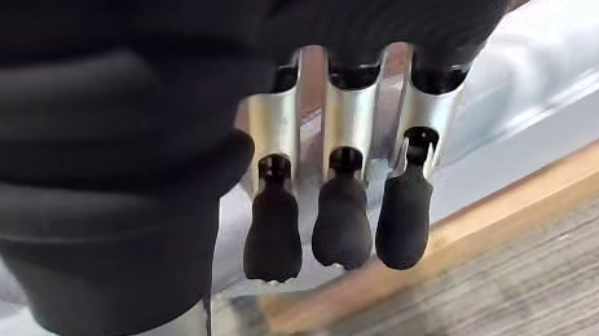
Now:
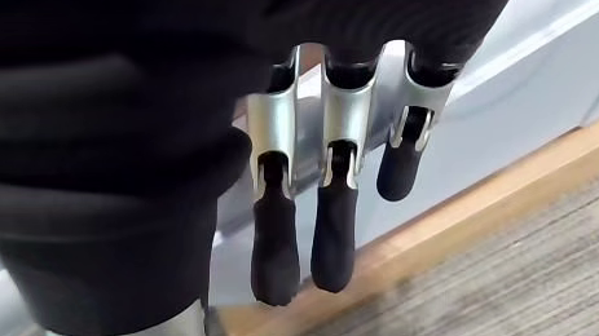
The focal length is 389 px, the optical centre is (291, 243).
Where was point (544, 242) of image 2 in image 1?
[593, 235]
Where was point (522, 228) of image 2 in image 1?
[570, 219]
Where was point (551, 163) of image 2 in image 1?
out of view
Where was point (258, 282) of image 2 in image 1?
moved
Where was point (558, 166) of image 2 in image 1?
out of view
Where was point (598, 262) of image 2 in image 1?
out of view
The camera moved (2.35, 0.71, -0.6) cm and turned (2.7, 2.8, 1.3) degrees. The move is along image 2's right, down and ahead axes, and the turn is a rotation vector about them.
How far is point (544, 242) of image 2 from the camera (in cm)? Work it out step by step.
Same point in image 1: (593, 235)
Lens distortion: small
With the camera's turn undone = (593, 235) rotated by (-2.7, -2.8, -1.3) degrees = (564, 247)
Disparity in x = 564 − 544 = 20 px
Pixels from centre = 564 − 291 = 273 px
Depth = (focal length × move right − pixels from centre × move ahead) / disparity = (389 × 2.35 − 273 × (-0.6)) / 20 = (914.15 − (-163.8)) / 20 = 1077.95 / 20 = 53.9 cm
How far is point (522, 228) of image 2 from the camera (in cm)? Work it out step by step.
Same point in image 1: (570, 219)
Lens distortion: small
With the camera's turn undone = (570, 219) rotated by (-2.7, -2.8, -1.3) degrees = (541, 232)
Disparity in x = 541 − 522 = 19 px
Pixels from centre = 541 − 291 = 250 px
Depth = (focal length × move right − pixels from centre × move ahead) / disparity = (389 × 2.35 − 250 × (-0.6)) / 19 = (914.15 − (-150)) / 19 = 1064.15 / 19 = 56.0 cm
